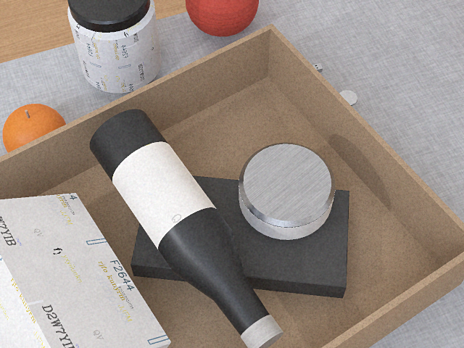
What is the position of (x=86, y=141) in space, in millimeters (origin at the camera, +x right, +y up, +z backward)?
(-137, 30, -676)

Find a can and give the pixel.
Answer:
(286, 191)

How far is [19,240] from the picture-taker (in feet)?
1.828

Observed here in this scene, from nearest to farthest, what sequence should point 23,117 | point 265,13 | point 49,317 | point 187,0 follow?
point 49,317
point 23,117
point 187,0
point 265,13

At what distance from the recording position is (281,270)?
621 millimetres

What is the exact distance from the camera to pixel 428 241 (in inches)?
25.48

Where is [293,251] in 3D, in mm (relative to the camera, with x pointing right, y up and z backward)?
(55, -68, -632)

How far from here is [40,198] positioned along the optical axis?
0.604m

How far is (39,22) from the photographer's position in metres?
1.989

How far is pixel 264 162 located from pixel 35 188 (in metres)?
0.222

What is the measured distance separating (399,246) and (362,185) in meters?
0.072

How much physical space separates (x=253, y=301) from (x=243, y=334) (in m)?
0.027

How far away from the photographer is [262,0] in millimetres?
843

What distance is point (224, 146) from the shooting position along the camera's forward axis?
724mm

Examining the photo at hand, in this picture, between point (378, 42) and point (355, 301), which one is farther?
point (378, 42)

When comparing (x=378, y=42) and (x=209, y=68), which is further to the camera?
(x=378, y=42)

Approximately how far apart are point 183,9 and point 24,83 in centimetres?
129.6

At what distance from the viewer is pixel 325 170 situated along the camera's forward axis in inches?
24.88
